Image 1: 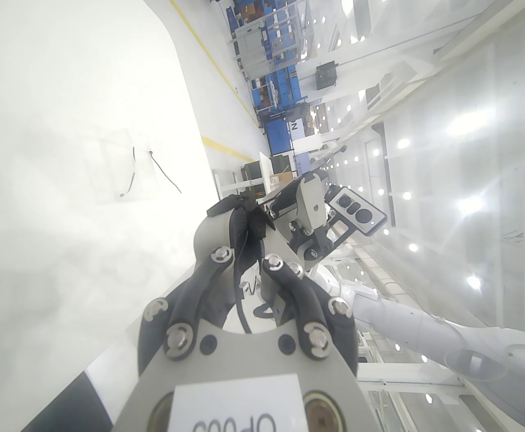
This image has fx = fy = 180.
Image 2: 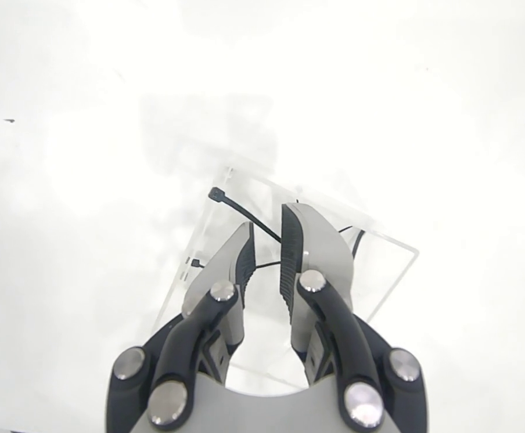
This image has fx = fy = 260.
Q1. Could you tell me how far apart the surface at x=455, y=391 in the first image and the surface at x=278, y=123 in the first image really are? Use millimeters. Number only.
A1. 7068

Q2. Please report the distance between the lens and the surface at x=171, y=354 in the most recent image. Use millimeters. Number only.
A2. 67

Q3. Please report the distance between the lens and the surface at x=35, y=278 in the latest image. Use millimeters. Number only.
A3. 158

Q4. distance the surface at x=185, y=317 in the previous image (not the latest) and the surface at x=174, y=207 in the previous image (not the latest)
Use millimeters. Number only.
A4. 347

